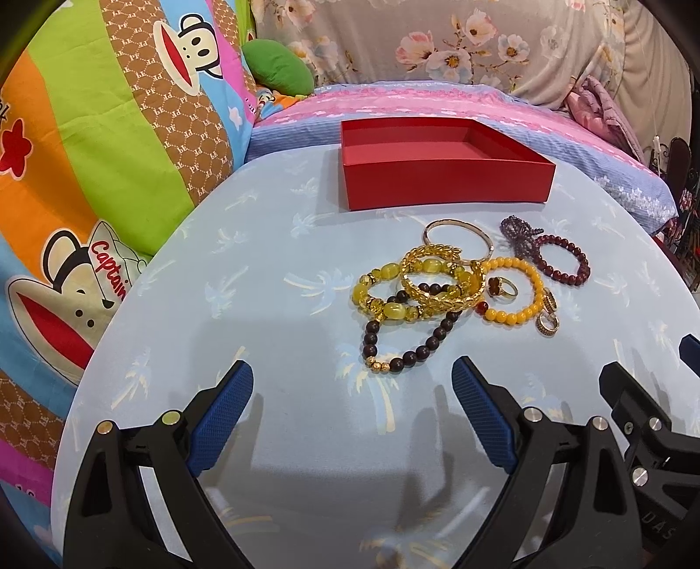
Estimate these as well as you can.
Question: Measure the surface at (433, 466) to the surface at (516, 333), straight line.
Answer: Around 9.7 centimeters

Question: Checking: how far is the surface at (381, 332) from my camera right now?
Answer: Around 16.1 centimeters

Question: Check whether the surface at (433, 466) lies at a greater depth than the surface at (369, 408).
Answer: No

